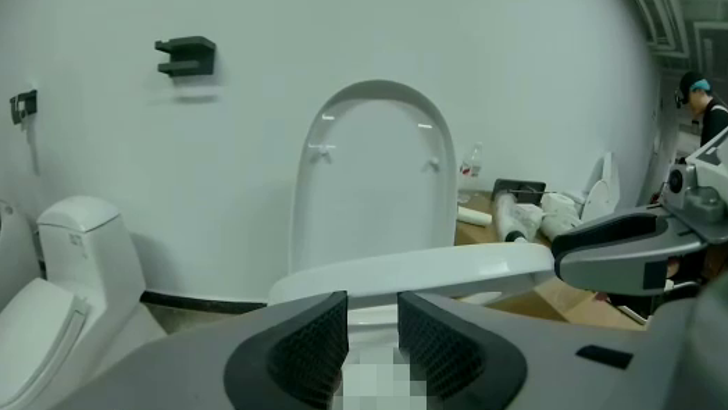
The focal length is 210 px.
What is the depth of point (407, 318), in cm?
10.0
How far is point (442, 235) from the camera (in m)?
0.495
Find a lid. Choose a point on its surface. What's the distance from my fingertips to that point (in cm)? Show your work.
Where the fingertips would meet: pixel (387, 284), depth ~ 11.0 cm
Lid: pixel (375, 189), depth ~ 47.8 cm
Forward = object depth - fingertip depth = 47.8 - 11.0 = 36.8 cm
Right of the fingertips ~ -0.2 cm
Down from the fingertips ~ -5.0 cm
Total distance = sqrt(forward**2 + right**2 + down**2) = sqrt(36.8**2 + (-0.2)**2 + (-5.0)**2) = 37.1 cm
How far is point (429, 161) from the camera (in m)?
0.489
